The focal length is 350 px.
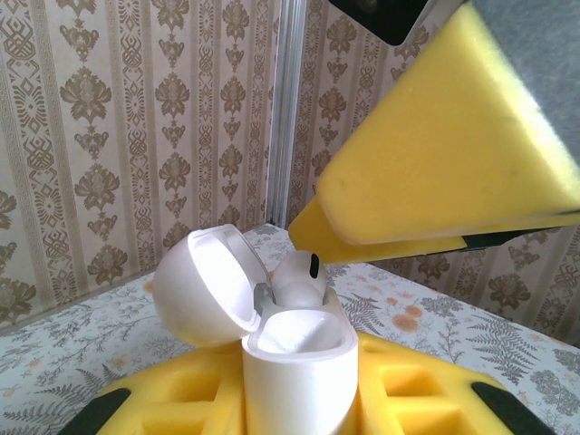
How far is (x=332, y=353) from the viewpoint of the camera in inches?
2.39

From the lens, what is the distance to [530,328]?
634 mm

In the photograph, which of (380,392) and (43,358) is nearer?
(380,392)

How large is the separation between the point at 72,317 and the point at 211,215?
0.329 meters

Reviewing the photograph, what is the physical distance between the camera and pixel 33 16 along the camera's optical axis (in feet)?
1.371

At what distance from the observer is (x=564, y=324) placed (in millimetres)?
600

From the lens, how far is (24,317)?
1.662 ft

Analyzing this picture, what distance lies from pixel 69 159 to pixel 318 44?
1.719 feet

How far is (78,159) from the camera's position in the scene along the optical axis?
1.660 ft

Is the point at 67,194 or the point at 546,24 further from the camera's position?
the point at 67,194

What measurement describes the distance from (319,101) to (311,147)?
10.4cm

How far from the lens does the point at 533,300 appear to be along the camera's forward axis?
2.030ft

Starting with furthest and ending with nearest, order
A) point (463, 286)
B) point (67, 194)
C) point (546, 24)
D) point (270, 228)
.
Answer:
point (270, 228) → point (463, 286) → point (67, 194) → point (546, 24)

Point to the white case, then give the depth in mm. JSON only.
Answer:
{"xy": [294, 358], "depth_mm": 57}

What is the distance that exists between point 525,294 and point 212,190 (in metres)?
0.624

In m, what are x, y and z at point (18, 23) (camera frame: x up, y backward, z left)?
(0.227, -0.409, 0.320)

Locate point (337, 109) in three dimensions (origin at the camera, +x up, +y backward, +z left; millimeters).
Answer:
(231, -750, -95)

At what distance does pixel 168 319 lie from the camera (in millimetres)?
61
